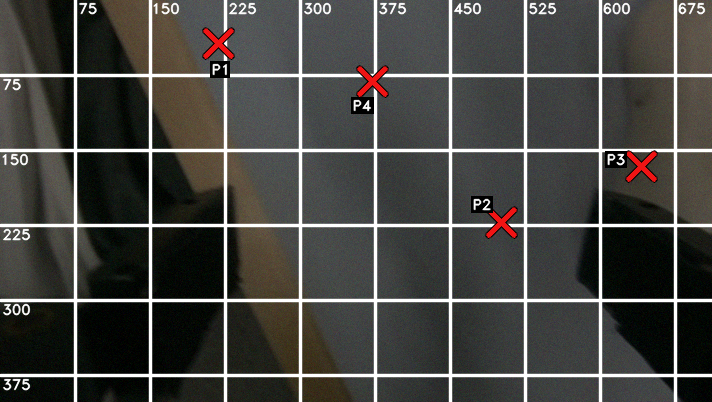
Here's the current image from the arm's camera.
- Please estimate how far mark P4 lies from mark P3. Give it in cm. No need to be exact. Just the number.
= 10
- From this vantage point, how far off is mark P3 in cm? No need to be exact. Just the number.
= 14
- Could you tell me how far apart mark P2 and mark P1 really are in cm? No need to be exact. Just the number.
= 13
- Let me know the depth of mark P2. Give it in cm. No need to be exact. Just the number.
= 17
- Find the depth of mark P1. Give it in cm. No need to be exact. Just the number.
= 16
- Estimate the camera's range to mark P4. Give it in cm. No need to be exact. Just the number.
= 16
